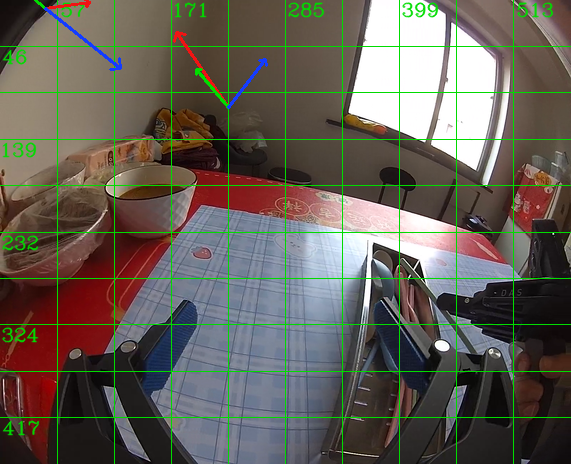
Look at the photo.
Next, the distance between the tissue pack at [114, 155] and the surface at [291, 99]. 38.0 inches
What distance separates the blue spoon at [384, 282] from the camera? 9.0 inches
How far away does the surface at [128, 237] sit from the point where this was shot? 10.5 inches
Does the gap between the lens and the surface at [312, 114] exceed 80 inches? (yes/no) No
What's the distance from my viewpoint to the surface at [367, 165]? 47.9 inches
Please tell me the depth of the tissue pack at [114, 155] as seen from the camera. 15.9 inches
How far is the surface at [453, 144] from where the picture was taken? 47.8 inches
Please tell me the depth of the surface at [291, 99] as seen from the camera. 41.0 inches
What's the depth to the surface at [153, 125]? 27.9 inches
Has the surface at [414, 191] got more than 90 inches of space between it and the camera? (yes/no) No
